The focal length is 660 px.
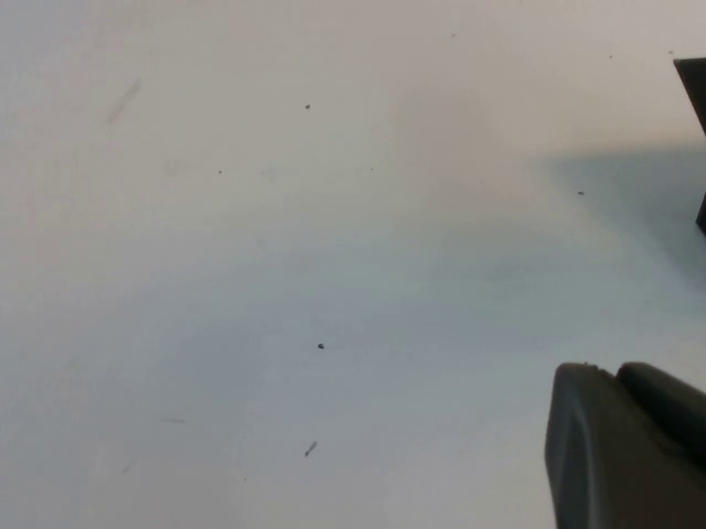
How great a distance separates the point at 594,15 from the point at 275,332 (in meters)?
0.33

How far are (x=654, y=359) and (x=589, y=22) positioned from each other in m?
0.28

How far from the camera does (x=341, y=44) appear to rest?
45.2cm

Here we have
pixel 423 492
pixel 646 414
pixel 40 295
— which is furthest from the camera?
pixel 40 295

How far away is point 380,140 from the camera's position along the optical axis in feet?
1.22

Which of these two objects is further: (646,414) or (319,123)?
(319,123)

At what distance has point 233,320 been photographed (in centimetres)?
28.7

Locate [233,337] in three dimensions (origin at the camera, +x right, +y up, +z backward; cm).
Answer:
(-4.9, -2.7, -28.1)

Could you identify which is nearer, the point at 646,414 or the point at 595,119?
the point at 646,414

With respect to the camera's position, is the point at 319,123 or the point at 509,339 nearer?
the point at 509,339

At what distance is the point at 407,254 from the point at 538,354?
3.08 inches

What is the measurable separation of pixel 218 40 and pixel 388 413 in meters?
0.32

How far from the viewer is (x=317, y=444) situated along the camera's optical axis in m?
0.24

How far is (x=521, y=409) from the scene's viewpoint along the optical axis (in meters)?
0.24

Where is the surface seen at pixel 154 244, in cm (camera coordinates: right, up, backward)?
(-9.4, 1.4, -32.6)

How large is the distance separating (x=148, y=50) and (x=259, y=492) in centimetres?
33.7

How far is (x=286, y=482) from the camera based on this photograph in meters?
0.23

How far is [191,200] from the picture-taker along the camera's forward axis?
1.136 ft

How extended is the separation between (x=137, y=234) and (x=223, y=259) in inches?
1.99

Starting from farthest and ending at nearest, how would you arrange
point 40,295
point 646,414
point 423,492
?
point 40,295 → point 423,492 → point 646,414

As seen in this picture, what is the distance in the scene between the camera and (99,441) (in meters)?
0.25

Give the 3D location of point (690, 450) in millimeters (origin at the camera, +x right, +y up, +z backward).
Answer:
(43, -23, -85)

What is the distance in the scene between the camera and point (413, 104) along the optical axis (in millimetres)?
395
